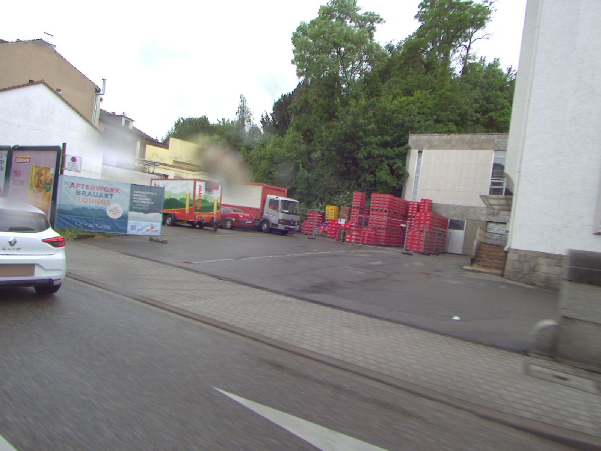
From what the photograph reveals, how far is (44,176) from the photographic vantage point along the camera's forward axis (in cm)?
1338

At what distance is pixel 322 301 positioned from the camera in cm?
765

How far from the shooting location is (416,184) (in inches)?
1557

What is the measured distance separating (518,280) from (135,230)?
47.9 ft

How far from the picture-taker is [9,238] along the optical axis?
486cm

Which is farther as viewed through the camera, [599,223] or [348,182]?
[348,182]

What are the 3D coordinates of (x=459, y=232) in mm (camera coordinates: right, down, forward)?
(14934, 632, 34504)

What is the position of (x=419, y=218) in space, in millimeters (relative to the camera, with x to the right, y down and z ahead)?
(9729, -537, 30088)

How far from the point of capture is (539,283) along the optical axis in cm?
1313

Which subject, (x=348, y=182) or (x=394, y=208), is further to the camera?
(x=348, y=182)

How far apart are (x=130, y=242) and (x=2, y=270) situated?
28.3 ft

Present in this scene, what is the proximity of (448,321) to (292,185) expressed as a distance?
34.5 meters

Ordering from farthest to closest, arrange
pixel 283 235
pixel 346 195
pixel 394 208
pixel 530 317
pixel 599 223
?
pixel 346 195
pixel 394 208
pixel 283 235
pixel 599 223
pixel 530 317

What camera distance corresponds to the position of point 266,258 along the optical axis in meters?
13.3

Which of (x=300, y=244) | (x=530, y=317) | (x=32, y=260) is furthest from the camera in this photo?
(x=300, y=244)

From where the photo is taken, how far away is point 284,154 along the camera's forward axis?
135 ft

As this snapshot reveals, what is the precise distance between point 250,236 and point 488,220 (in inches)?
925

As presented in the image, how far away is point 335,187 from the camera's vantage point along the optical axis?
39034mm

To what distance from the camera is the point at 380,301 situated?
824 cm

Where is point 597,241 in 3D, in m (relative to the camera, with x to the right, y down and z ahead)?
(10.02, 0.51, 12.34)

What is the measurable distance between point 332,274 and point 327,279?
1.01 meters

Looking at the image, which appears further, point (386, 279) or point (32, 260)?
point (386, 279)

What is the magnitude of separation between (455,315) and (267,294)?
3.88 metres
